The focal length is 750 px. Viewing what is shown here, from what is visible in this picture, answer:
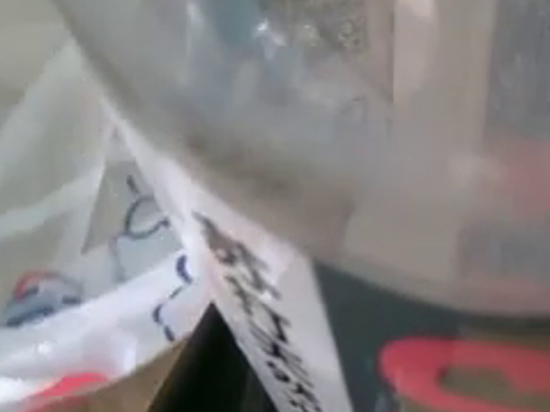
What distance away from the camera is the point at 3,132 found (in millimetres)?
315

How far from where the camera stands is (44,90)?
32.6cm

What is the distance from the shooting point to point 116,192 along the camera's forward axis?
30.8 cm

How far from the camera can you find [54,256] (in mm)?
290

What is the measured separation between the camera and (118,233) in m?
0.301

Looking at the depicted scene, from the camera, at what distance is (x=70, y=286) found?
28.3 centimetres
